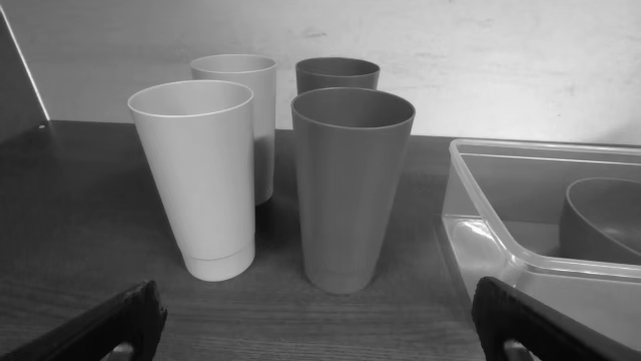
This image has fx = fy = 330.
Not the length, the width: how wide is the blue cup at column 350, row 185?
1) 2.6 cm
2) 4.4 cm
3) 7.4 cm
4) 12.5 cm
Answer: 3) 7.4 cm
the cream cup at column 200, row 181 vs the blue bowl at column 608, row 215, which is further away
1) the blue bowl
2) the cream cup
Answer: 1) the blue bowl
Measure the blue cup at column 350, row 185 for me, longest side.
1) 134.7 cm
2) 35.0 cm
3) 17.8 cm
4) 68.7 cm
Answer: 3) 17.8 cm
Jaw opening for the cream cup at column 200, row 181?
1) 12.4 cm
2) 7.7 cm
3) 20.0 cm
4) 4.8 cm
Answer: 2) 7.7 cm
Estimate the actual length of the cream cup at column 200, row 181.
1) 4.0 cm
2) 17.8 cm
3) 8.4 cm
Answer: 2) 17.8 cm
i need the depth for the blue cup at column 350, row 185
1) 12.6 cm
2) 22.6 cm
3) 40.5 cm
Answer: 2) 22.6 cm
